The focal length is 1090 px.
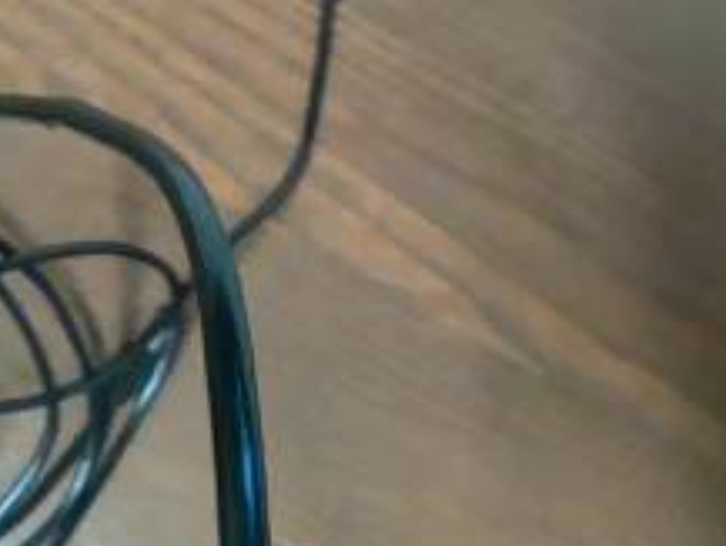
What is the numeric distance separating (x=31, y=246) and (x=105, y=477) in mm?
85

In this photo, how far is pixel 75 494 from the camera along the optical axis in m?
0.359

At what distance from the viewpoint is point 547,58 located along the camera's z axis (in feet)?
1.416

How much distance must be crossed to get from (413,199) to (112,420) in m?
0.136

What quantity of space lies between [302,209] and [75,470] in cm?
12.3

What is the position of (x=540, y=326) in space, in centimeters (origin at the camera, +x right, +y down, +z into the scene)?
(6.3, 2.0, 40.8)

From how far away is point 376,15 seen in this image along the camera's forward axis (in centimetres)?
42.0

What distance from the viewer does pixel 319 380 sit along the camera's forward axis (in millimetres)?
386

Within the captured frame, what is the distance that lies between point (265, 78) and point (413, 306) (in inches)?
3.95

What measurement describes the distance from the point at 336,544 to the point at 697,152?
0.205 meters

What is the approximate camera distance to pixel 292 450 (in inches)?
14.90

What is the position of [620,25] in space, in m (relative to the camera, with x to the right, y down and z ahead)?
(0.099, -0.097, 0.441)

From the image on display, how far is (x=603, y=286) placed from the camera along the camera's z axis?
41.7 centimetres

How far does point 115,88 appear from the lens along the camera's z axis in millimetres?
392

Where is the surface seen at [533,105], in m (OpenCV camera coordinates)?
(0.063, -0.064, 0.426)

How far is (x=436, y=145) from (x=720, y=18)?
0.131 m

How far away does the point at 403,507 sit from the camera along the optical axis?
1.255 ft

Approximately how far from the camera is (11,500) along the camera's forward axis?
13.86 inches
